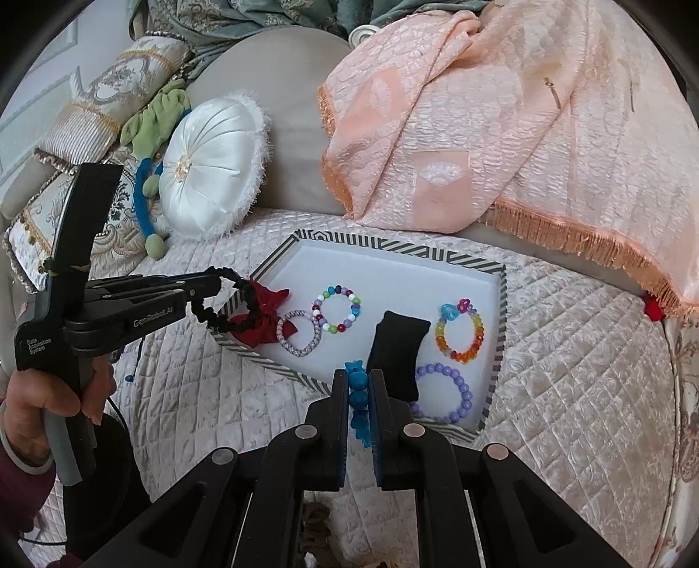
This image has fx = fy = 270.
[request] How far does the camera sit from the white round cushion @ x=214, y=166?
1) 0.263 metres
2) 0.458 metres
3) 0.798 metres
4) 0.151 metres
[reply] 2
[request] 0.2 metres: is the striped-rim tray @ x=389, y=247 farther than that from the camera?
1) Yes
2) No
[reply] 1
[request] So how far is the spot at x=149, y=463 from the striped-rim tray @ x=389, y=247?
1) 0.444 metres
2) 0.650 metres
[reply] 1
